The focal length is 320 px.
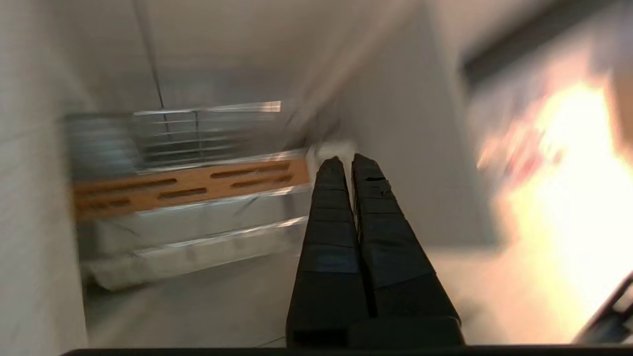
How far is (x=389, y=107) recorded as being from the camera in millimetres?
432

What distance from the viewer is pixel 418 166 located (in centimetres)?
40.1

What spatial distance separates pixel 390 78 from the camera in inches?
16.79

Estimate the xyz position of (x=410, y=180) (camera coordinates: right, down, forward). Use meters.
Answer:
(0.123, -0.002, 0.420)

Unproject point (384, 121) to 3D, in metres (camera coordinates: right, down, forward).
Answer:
(0.096, -0.084, 0.447)

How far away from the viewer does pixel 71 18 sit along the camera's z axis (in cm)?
35.3

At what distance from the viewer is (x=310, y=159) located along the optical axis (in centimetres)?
47.9

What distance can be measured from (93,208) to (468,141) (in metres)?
0.446

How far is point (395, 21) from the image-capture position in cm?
40.3

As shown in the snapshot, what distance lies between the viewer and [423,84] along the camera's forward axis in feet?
1.224

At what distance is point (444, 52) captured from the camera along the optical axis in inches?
13.43

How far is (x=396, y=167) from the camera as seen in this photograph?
439mm

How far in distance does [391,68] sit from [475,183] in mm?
188

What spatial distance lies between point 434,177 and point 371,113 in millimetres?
147

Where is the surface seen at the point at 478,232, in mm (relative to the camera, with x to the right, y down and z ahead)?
(175, 55, 343)
